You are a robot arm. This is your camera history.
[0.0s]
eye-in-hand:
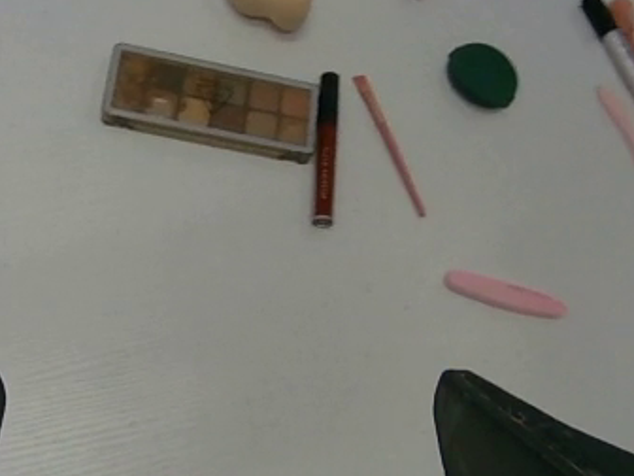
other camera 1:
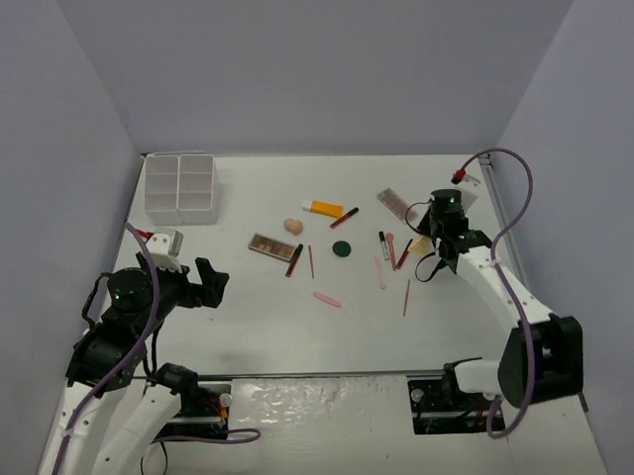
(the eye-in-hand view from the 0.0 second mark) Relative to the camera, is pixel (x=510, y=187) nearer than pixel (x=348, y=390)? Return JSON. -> {"result": false}
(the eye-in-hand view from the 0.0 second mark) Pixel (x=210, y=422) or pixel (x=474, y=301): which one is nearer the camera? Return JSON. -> {"result": "pixel (x=210, y=422)"}
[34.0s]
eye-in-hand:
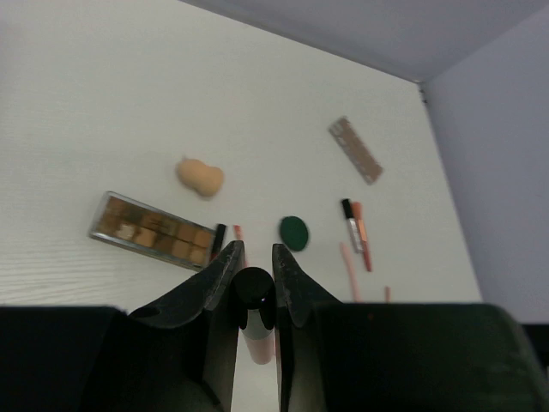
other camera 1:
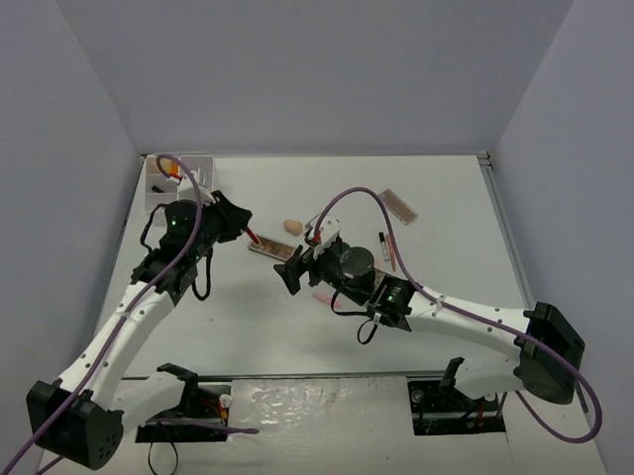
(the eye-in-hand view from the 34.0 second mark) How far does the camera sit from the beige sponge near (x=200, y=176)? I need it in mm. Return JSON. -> {"result_mm": 394}
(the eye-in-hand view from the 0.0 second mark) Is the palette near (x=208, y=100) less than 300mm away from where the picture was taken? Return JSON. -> {"result": false}
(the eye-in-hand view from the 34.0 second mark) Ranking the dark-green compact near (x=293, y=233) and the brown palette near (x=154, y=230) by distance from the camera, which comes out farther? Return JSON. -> {"result": "dark-green compact"}
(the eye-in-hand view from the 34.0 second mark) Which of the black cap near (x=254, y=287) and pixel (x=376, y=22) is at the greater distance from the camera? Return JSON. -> {"result": "pixel (x=376, y=22)"}
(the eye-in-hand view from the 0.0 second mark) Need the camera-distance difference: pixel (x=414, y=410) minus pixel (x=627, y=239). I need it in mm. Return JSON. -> {"result_mm": -91}
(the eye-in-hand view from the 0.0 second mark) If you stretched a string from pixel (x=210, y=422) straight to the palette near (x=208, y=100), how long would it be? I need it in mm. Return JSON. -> {"result_mm": 192}
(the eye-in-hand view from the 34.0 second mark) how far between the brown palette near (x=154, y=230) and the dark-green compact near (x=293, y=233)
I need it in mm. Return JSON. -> {"result_mm": 191}
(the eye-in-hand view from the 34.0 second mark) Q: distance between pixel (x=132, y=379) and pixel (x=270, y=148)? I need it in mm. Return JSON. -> {"result_mm": 479}
